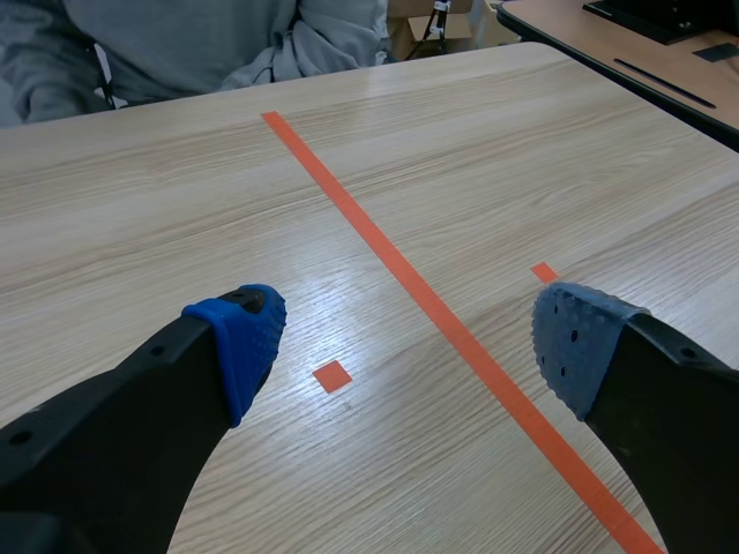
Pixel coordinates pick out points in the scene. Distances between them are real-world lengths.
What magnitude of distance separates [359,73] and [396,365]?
0.450m

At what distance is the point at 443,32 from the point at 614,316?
2.579m

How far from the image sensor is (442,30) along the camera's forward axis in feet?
7.510

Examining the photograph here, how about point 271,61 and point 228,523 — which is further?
point 271,61

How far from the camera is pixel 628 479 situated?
0.953ft

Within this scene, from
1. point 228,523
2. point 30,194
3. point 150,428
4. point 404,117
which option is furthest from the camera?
point 404,117

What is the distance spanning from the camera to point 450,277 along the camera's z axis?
1.276 feet

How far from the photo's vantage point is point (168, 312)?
33.1cm

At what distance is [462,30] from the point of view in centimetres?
236.5

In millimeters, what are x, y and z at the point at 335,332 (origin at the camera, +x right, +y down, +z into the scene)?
(-28, 34, 337)

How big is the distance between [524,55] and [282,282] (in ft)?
1.991

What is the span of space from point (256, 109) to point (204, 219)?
0.637 ft

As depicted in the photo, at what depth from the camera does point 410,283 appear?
14.92 inches

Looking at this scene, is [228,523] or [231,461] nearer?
[228,523]

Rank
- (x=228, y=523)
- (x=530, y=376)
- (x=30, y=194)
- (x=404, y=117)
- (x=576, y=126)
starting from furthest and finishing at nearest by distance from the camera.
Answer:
(x=576, y=126) → (x=404, y=117) → (x=30, y=194) → (x=530, y=376) → (x=228, y=523)

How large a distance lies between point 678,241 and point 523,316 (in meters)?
0.223

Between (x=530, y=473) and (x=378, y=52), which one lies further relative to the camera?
(x=378, y=52)

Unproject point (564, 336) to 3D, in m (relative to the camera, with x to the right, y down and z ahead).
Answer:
(0.047, 0.012, 0.110)

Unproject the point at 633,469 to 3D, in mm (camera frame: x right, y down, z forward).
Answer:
(54, 38, 93)

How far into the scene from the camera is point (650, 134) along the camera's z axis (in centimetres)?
60.5

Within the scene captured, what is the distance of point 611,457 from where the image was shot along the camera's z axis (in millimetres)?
300

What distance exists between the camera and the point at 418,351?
1.102 feet

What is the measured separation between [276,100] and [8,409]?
0.414 metres
